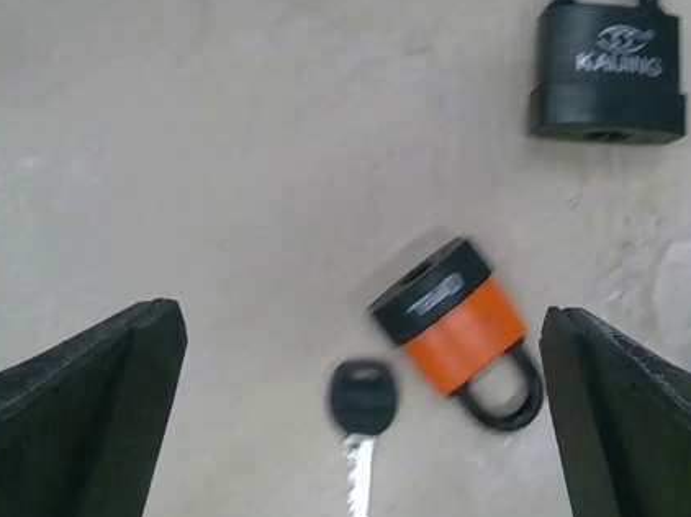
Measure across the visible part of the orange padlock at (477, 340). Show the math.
Actual size: about 4.0 cm
Edge pixels: (427, 380), (514, 311)
Apparent size = sqrt((514 - 427)^2 + (380 - 311)^2) = 111 px
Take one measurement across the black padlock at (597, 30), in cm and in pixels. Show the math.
Actual size: about 5.2 cm
Edge pixels: (539, 30), (678, 30)
Apparent size = 678 - 539 = 139 px
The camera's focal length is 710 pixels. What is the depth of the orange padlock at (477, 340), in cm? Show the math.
Depth = focal length * actual size / apparent size = 710 * 4.0 / 111 = 25.6 cm
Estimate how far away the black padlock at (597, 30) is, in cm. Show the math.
Depth = focal length * actual size / apparent size = 710 * 5.2 / 139 = 26.6 cm
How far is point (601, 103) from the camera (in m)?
0.254
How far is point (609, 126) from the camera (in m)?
0.253
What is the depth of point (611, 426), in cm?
10.4
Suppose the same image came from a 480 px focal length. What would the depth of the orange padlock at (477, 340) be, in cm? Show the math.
Depth = focal length * actual size / apparent size = 480 * 4.0 / 111 = 17.3 cm
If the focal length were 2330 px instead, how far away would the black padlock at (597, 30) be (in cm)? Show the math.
Depth = focal length * actual size / apparent size = 2330 * 5.2 / 139 = 87.2 cm
